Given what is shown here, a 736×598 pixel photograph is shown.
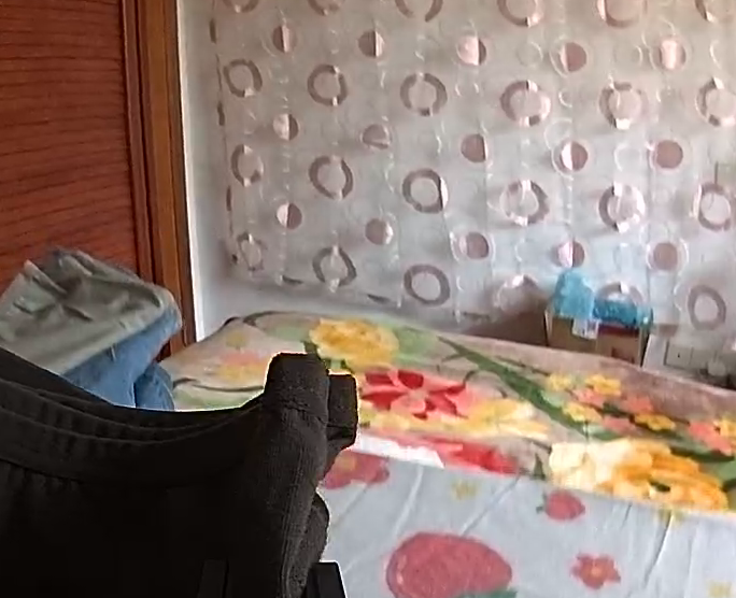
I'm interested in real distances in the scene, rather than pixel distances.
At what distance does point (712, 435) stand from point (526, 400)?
37.9 centimetres

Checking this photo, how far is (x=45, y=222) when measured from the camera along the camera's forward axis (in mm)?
1083

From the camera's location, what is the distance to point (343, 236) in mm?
2227

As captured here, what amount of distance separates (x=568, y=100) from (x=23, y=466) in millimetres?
1968

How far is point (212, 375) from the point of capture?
4.087 ft

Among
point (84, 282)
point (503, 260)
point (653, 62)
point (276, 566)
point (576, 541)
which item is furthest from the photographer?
point (503, 260)

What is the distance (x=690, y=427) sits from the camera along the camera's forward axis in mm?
1179

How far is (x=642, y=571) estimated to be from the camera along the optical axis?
35.6 cm

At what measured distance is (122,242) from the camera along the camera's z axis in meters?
1.30

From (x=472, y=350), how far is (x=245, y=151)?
116.3cm

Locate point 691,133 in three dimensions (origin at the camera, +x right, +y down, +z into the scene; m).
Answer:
(0.952, -0.513, 1.788)

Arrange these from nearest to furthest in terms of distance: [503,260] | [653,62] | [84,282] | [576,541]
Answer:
[576,541] < [84,282] < [653,62] < [503,260]

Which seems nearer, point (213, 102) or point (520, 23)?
point (520, 23)

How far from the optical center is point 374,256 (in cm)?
221.2

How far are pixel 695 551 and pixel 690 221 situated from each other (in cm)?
171.6

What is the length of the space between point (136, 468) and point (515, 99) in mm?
1955

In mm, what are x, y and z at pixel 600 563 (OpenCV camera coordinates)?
(144, 150, 365)

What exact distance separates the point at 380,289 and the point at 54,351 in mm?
1853

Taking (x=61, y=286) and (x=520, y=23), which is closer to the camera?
(x=61, y=286)

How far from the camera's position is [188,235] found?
2385 mm

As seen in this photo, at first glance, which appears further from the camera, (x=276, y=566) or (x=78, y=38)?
(x=78, y=38)

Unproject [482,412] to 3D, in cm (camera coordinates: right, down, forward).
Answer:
(21.0, 20.1, 120.5)

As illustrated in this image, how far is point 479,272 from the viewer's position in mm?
2120
